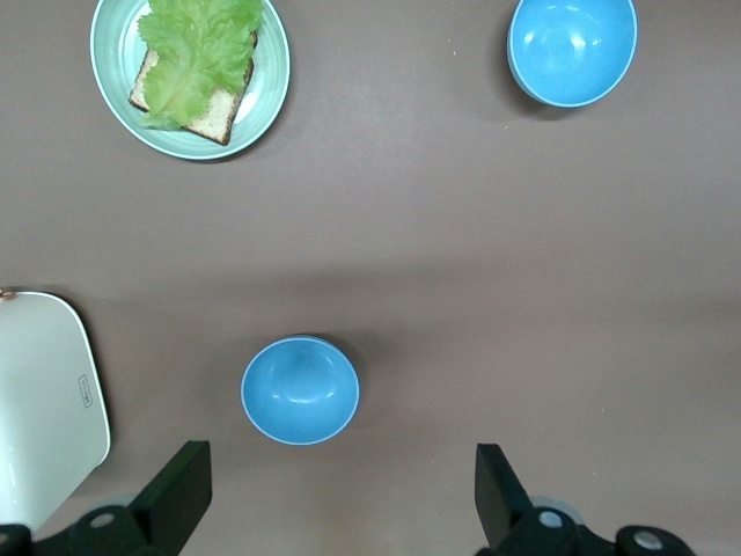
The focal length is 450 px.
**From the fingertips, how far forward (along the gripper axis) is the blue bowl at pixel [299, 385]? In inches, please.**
15.3 in

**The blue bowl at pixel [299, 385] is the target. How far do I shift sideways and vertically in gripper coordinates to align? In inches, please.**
3.3 in to the left / 3.9 in down

